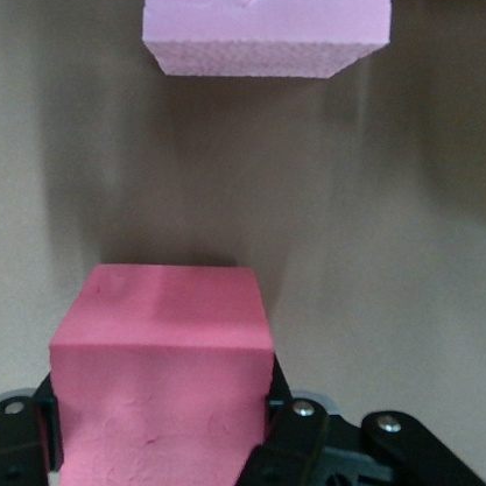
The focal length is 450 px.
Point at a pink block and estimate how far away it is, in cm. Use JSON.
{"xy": [162, 351], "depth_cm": 11.5}
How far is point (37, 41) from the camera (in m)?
0.17
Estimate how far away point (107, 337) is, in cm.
11.7
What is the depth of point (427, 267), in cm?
17.4
